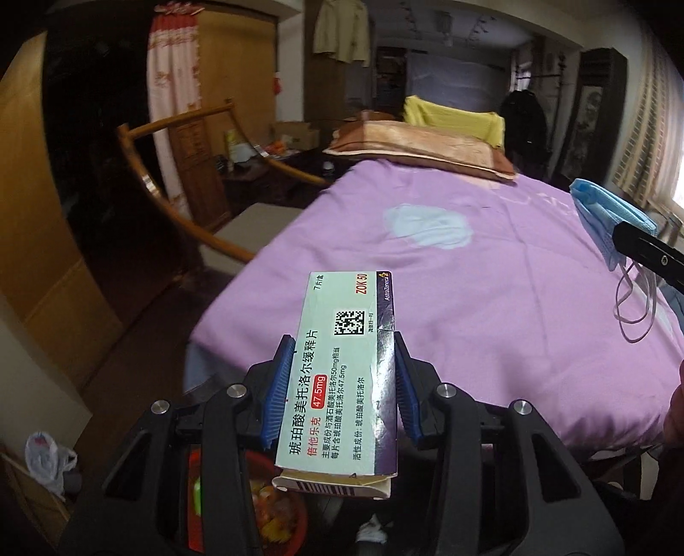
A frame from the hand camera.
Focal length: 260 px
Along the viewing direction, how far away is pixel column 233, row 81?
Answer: 149.5cm
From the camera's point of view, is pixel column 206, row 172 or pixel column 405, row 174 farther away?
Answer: pixel column 206, row 172
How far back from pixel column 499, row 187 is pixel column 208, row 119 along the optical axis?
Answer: 81.7cm
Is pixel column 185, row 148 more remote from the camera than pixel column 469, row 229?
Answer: yes
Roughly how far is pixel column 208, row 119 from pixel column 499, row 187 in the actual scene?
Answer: 183.1cm
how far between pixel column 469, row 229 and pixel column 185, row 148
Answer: 87.9cm
